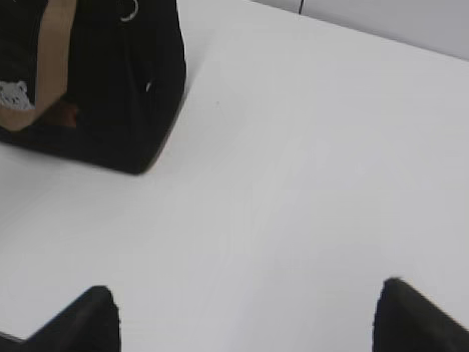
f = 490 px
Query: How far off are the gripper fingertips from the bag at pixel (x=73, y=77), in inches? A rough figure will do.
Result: about 16 in
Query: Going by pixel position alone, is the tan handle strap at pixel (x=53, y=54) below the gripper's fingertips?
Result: no
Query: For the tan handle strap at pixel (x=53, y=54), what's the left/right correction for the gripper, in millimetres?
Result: 161 mm to the left
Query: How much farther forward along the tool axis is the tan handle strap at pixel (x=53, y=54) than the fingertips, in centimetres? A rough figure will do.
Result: about 35 cm
